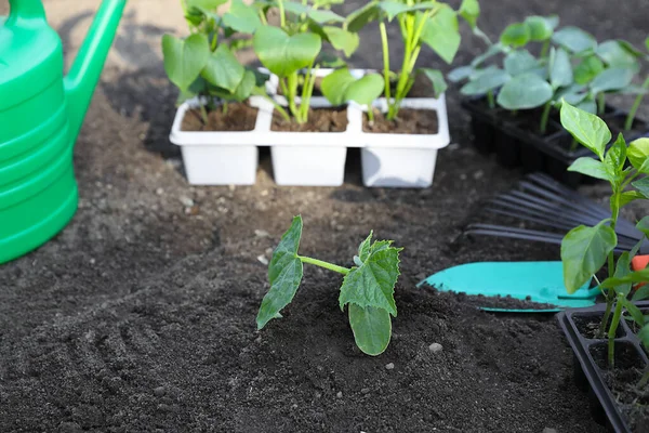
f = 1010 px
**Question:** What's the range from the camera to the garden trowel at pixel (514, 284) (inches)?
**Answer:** 30.8

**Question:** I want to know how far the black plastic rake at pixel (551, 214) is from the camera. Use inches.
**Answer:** 34.7

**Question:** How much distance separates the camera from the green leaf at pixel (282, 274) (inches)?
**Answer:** 26.8

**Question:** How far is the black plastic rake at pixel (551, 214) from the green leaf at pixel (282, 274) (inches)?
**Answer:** 12.0

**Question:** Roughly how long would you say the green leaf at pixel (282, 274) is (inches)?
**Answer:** 3.1

